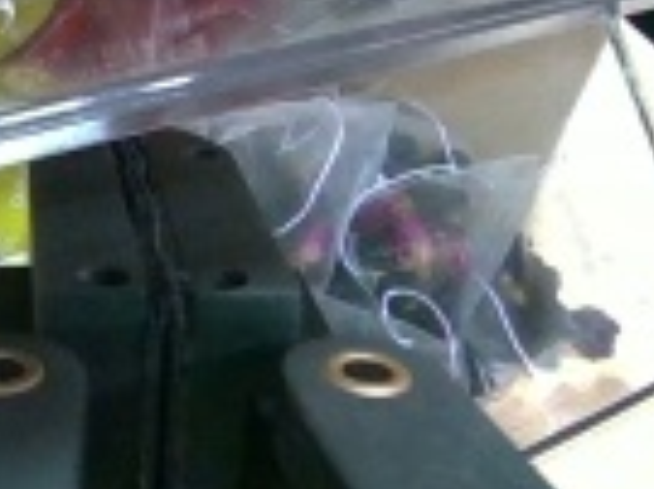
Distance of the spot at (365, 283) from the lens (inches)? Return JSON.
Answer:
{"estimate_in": 10.4}
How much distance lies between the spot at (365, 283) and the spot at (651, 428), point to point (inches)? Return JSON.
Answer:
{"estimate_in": 5.5}
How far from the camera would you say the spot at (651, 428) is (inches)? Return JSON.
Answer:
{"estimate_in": 14.2}
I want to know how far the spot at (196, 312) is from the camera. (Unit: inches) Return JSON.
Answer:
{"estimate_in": 3.4}
